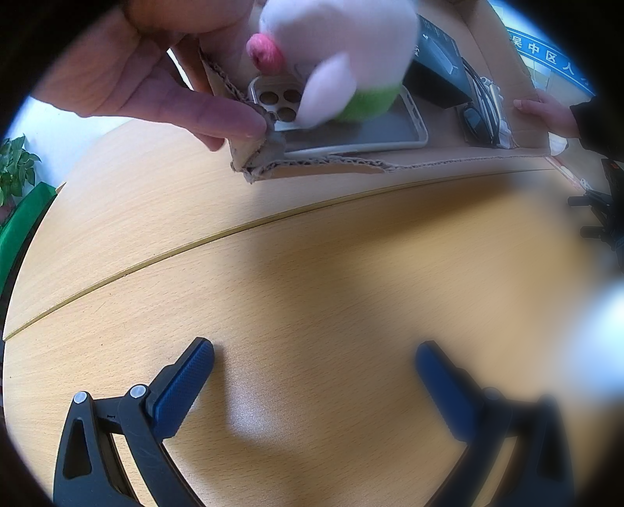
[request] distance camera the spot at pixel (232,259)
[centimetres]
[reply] 13.7 cm
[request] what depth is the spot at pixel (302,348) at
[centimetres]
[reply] 11.1 cm
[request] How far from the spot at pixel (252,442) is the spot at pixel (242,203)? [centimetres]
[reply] 14.8 cm
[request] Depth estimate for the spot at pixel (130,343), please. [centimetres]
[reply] 10.5 cm
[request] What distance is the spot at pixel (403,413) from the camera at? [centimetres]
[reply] 9.1 cm
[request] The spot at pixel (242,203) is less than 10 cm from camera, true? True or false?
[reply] false
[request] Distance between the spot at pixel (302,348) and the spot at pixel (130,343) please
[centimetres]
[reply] 10.2 cm
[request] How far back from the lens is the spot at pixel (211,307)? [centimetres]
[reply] 12.1 cm
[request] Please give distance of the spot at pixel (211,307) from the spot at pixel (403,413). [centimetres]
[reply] 11.1 cm
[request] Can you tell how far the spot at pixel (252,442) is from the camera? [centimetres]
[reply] 8.4 cm
